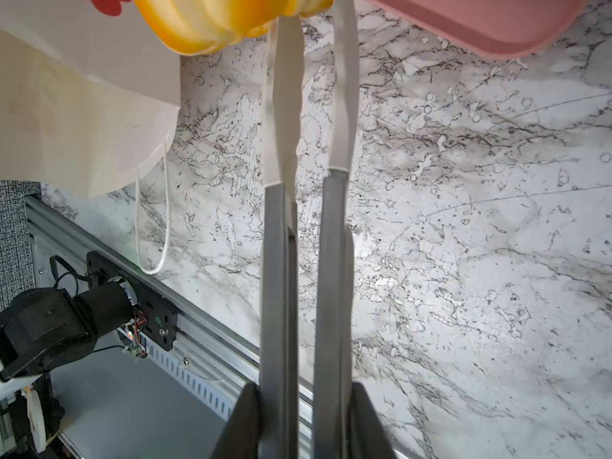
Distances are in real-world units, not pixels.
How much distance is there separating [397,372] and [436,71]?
0.24 m

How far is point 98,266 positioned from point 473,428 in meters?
0.53

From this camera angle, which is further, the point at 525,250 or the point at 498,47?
the point at 525,250

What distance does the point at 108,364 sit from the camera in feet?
1.91

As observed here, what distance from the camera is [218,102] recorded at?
324 mm

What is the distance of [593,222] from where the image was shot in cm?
19.9

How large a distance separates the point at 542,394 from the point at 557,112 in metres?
0.19

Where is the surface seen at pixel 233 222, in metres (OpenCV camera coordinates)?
(-0.080, -0.008, 0.352)

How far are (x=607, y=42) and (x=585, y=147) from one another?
55 mm

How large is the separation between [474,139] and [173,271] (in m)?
0.37

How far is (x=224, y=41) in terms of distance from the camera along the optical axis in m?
0.10

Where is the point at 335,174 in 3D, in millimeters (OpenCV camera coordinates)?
(8, -13, 82)

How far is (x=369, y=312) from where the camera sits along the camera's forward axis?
0.29m

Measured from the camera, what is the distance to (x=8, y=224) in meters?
0.60

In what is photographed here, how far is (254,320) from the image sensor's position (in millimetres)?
370

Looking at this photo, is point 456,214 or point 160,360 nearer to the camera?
point 456,214

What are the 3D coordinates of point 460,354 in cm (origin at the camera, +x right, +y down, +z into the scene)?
(12.5, 9.4, 26.1)

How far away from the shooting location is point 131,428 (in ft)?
1.95

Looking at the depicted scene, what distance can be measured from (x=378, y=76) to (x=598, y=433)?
0.28 metres

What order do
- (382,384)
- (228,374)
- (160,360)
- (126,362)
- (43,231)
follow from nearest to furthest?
(382,384) < (228,374) < (160,360) < (126,362) < (43,231)

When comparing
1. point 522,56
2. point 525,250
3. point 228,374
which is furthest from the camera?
point 228,374

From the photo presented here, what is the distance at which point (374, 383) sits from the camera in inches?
12.16

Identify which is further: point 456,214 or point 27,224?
point 27,224
